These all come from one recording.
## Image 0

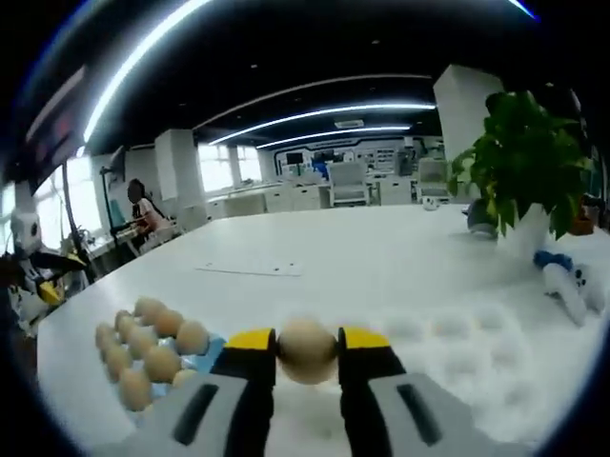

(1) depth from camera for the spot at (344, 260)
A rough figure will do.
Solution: Approximately 15 in.
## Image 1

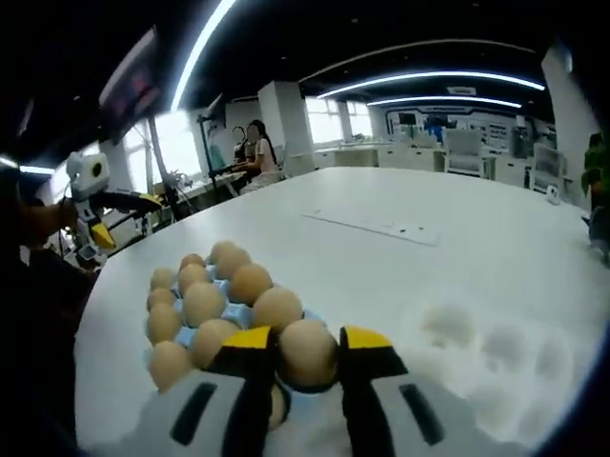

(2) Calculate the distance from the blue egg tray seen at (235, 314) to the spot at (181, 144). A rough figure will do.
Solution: Approximately 185 in.
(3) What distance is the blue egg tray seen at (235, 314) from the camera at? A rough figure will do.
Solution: Approximately 5 in.
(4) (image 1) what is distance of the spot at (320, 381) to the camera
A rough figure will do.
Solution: Approximately 3 in.
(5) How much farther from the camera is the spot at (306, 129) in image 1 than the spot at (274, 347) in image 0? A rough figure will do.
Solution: 159 in.
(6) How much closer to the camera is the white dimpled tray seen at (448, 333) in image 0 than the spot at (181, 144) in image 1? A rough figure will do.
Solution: 127 in.
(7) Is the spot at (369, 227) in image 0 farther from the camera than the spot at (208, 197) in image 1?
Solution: No.
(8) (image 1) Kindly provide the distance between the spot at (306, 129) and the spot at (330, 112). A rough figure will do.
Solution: Approximately 66 in.
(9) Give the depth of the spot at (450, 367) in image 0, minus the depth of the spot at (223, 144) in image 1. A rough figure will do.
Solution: -152 in.
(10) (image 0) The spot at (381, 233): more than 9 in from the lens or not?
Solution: Yes.
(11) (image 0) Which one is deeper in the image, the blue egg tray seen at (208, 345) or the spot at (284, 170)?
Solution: The spot at (284, 170).
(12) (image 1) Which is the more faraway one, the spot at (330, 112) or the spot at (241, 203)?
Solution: The spot at (330, 112).
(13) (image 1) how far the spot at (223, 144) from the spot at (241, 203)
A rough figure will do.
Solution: Approximately 168 in.
